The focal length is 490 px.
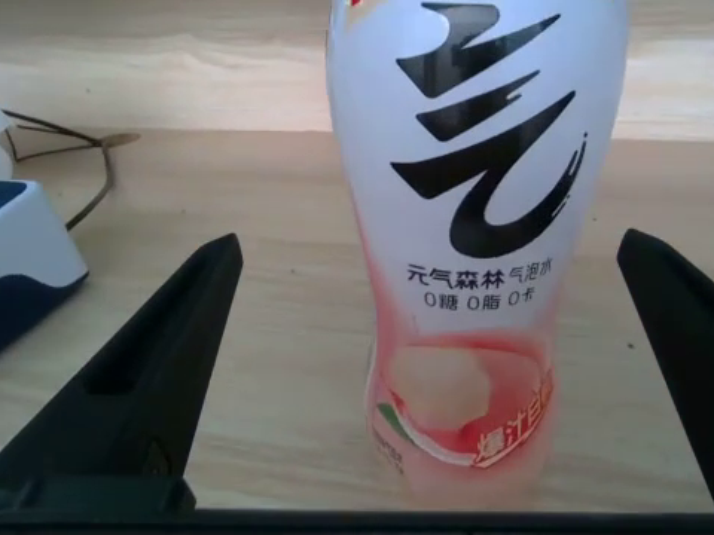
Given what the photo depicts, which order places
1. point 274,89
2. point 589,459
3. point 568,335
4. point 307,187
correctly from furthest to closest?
point 274,89 → point 307,187 → point 568,335 → point 589,459

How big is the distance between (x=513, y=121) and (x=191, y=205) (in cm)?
35.9

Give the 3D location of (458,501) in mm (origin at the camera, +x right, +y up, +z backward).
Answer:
(37, -86, -177)

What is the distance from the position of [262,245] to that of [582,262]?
0.688 ft

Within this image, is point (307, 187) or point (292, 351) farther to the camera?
point (307, 187)

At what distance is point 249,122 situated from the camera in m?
0.55

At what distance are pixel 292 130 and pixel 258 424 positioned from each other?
15.29 inches

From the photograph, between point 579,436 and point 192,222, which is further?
point 192,222

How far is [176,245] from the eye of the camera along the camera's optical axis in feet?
1.18

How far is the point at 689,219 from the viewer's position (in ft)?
1.02

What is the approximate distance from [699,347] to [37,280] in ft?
1.05

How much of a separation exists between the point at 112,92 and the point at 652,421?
0.63 metres

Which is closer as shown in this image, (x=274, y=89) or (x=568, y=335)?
(x=568, y=335)

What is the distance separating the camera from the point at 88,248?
36.8cm

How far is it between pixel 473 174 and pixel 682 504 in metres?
0.16

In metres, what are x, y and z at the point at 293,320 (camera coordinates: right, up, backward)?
(-0.034, -0.029, -0.276)

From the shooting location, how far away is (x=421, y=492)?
0.18 m

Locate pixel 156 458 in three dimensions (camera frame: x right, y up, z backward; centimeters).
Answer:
(-3.2, -3.1, -8.1)

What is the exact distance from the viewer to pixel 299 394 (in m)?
0.23

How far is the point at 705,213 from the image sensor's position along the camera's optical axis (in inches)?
12.31

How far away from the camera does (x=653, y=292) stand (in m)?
0.10

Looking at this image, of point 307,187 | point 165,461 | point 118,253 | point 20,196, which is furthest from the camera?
point 307,187

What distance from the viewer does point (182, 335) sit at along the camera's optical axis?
9.2cm
